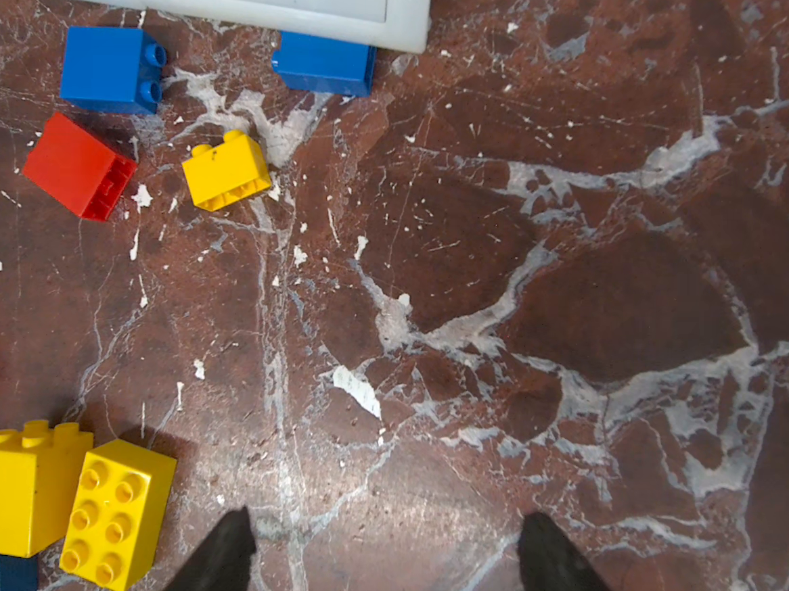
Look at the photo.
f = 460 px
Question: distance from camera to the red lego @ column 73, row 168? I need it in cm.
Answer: Around 20.8 centimeters

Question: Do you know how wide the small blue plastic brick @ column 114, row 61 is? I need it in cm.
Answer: Around 4.2 centimeters

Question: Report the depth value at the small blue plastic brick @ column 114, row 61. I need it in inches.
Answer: Around 8.2 inches

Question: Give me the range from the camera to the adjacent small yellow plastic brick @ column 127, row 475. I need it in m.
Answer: Around 0.193 meters

